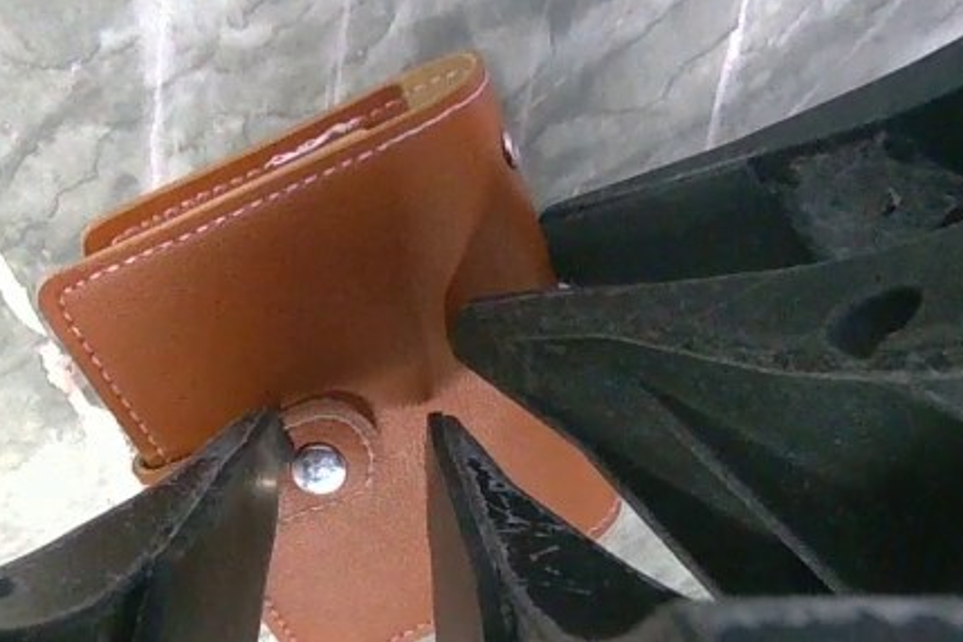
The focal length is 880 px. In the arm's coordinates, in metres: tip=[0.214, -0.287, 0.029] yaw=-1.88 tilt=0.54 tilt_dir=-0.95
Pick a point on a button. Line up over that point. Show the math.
Button: at (319, 472)
Where the gripper would land: (385, 425)
Error right in the picture ≈ -0.011 m
Error up in the picture ≈ -0.007 m
Picture right, in the arm's axes = (cos(yaw), sin(yaw)) = (cos(-1.88), sin(-1.88)) = (-0.304, -0.953)
Picture up, in the arm's axes = (-sin(yaw), cos(yaw)) = (0.953, -0.304)
Move = error right × picture right + error up × picture up = -0.011 × (-0.304, -0.953) + (-0.007) × (0.953, -0.304) = (-0.003, 0.013) m
Target = tip + move = (0.214, -0.287) + (-0.003, 0.013) = (0.211, -0.274) m
Length of the move = √((-0.003)² + 0.013²) = 0.013 m
Lined up already (within 0.02 m)? 0.013 < 0.02, so yes
